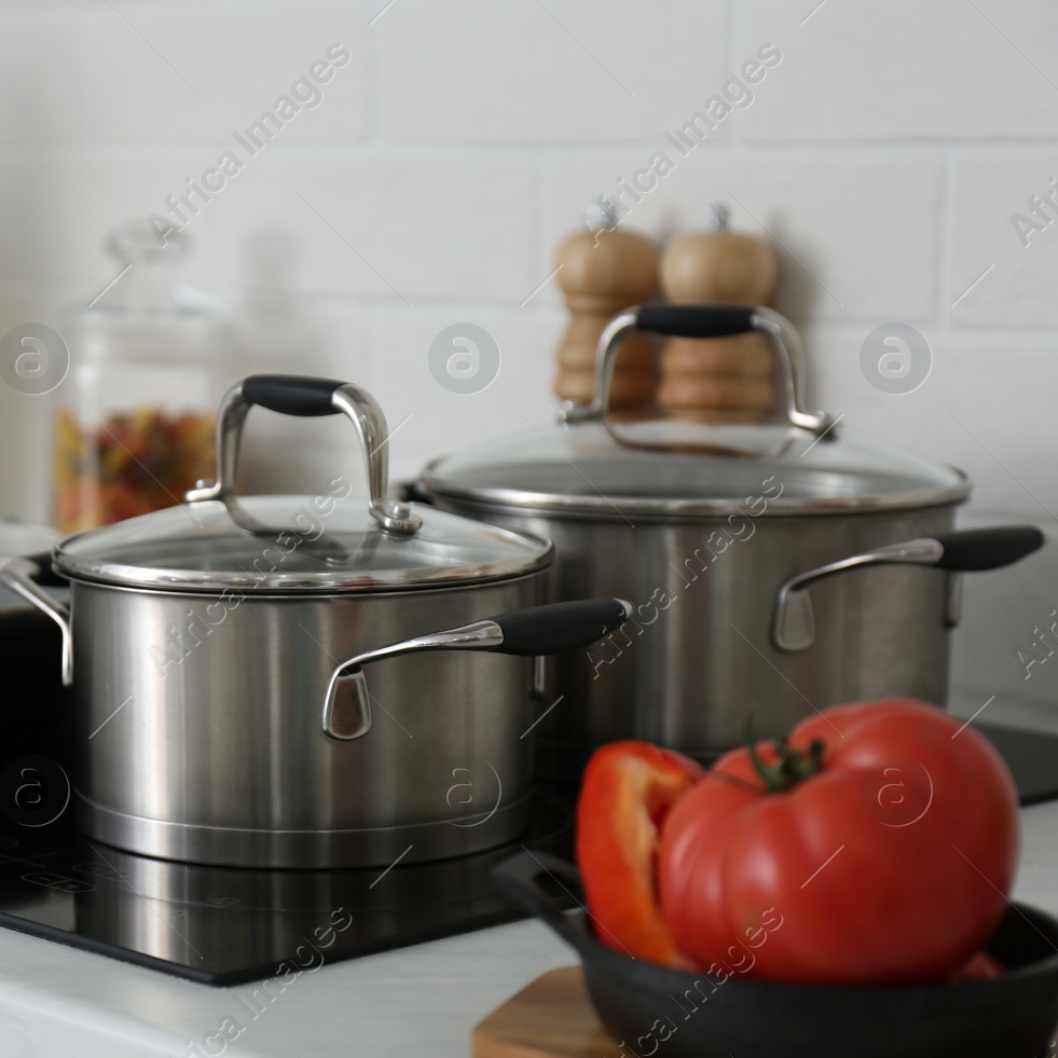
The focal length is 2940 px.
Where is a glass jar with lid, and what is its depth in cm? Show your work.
Location: (139, 387)
Opposite edges: (111, 521), (170, 232)
Span in pixels = √((170 - 111)² + (521 - 232)²) = 295 px
Real span ≈ 15.8 cm
Depth = focal length · real span / span in pixels = 2940 · 15.8 / 295 = 157.5 cm
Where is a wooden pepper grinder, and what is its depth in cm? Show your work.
Location: (731, 356)
Opposite edges: (715, 417), (719, 204)
Span in pixels = √((719 - 715)² + (417 - 204)²) = 213 px
Real span ≈ 9.6 cm
Depth = focal length · real span / span in pixels = 2940 · 9.6 / 213 = 132.5 cm
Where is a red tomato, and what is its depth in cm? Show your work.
Location: (844, 851)
Opposite edges: (662, 892), (1014, 810)
Span in pixels = √((1014 - 662)² + (892 - 810)²) = 361 px
Real span ≈ 10.1 cm
Depth = focal length · real span / span in pixels = 2940 · 10.1 / 361 = 82.3 cm
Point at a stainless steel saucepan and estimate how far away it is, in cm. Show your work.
Location: (298, 650)
Opposite edges: (65, 656), (619, 624)
Span in pixels = √((619 - 65)² + (656 - 624)²) = 555 px
Real span ≈ 19.3 cm
Depth = focal length · real span / span in pixels = 2940 · 19.3 / 555 = 102.2 cm
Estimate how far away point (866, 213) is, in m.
1.288
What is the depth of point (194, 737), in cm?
101.8
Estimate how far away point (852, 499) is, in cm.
112.4
